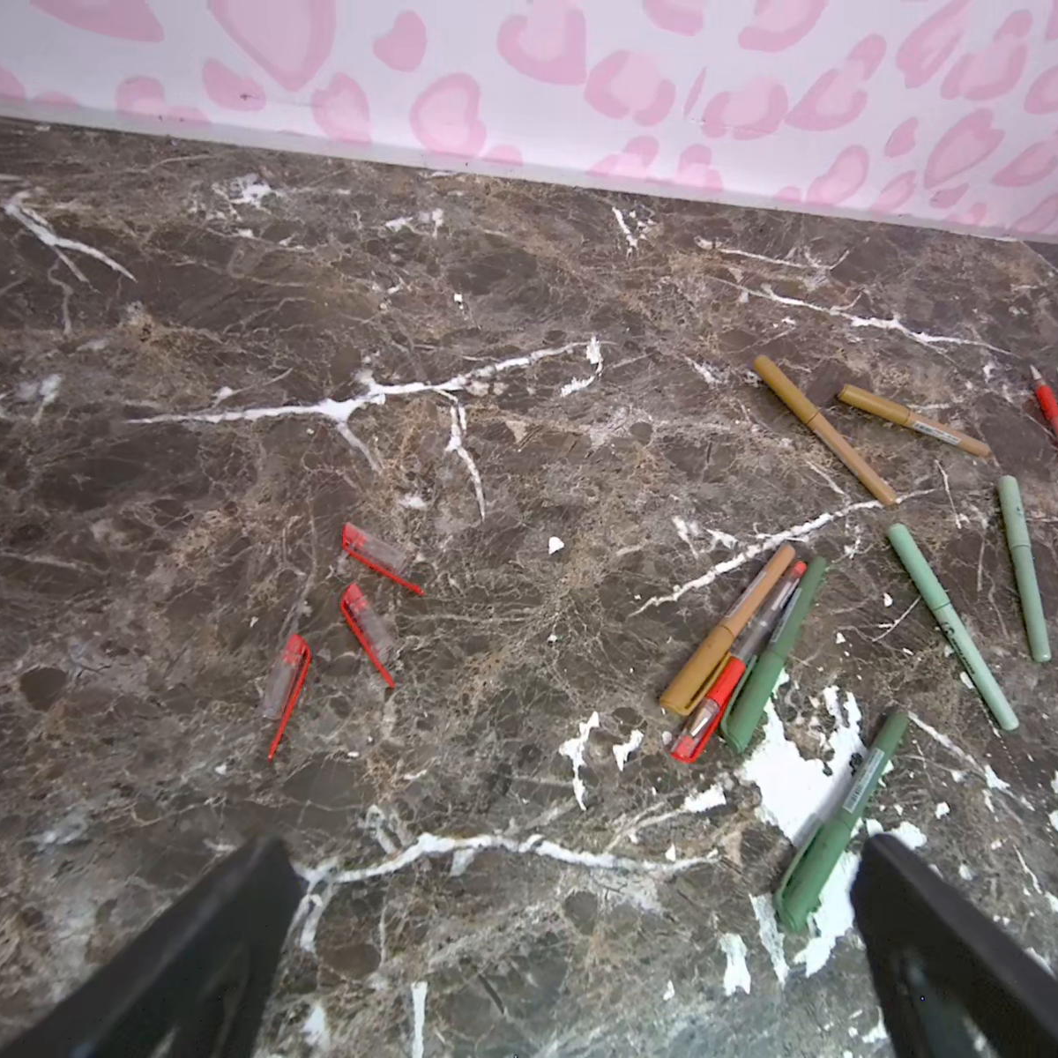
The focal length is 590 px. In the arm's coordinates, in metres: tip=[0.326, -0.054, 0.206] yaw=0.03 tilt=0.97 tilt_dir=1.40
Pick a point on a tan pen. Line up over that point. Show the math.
Tan pen: pixel (769, 372)
Spot straight below the gripper: (437, 860)
Error right in the image ≈ 0.214 m
Error up in the image ≈ 0.296 m
Image right, in the arm's axes = (cos(yaw), sin(yaw)) = (cos(0.03), sin(0.03)) = (1.000, 0.030)
Image up, in the arm's axes = (-sin(yaw), cos(yaw)) = (-0.030, 1.000)
Move = error right × image right + error up × image up = 0.214 × (1.000, 0.030) + 0.296 × (-0.030, 1.000) = (0.205, 0.302) m
Goal = tip + move = (0.326, -0.054) + (0.205, 0.302) = (0.531, 0.248) m
Length of the move = √(0.205² + 0.302²) = 0.365 m
Already lined up (within 0.02 m)? 0.365 ≥ 0.02, so no
